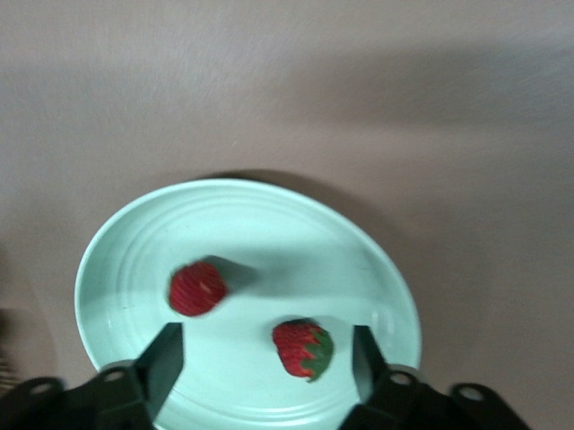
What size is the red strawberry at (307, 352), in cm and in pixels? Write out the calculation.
Real span ≈ 3.5 cm
Opposite edges: (294, 319), (317, 378)
Apparent span = √((317 - 294)² + (378 - 319)²) = 63 px
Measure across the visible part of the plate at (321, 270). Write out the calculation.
Real span ≈ 18.8 cm
Opposite edges: (75, 304), (413, 304)
Apparent span = 413 - 75 = 338 px
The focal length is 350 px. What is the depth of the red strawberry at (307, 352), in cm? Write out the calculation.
Depth = focal length × real span / apparent span = 350 × 3.5 / 63 = 19.4 cm
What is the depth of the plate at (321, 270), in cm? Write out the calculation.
Depth = focal length × real span / apparent span = 350 × 18.8 / 338 = 19.5 cm
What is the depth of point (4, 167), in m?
0.203
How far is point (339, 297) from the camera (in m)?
0.199
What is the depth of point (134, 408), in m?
0.088
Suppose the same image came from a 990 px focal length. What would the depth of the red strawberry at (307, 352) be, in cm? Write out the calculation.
Depth = focal length × real span / apparent span = 990 × 3.5 / 63 = 55.0 cm
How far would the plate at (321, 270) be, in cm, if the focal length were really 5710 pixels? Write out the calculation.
Depth = focal length × real span / apparent span = 5710 × 18.8 / 338 = 317.6 cm
